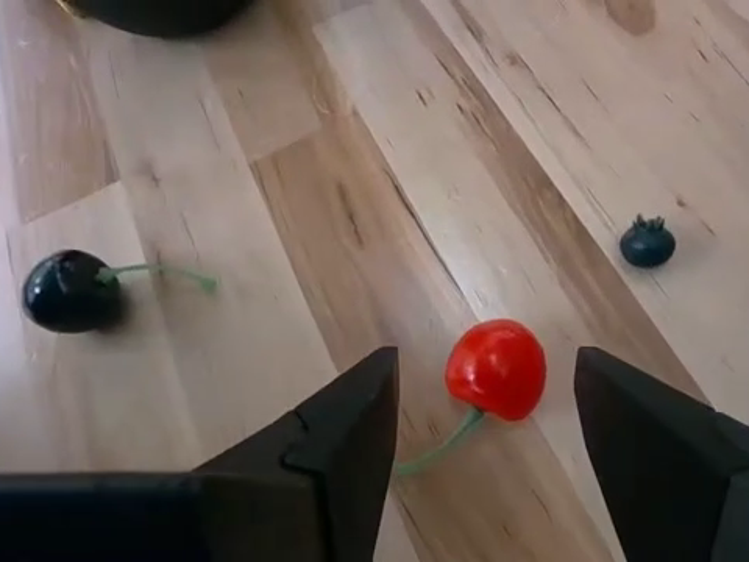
**Question:** In this photo, which edge of the red toy cherry at pixel (495, 370) faces toward the dark cherry at pixel (72, 292): right or left?
**Answer:** left

**Question:** Going to the small dark berry at pixel (649, 241) after the dark cherry at pixel (72, 292), would the gripper head left or right?
**Answer:** right

**Question:** If every pixel's x is replaced by image width minus x, does the small dark berry at pixel (649, 241) then sit to the right or left of the red toy cherry at pixel (495, 370)?
**Answer:** left

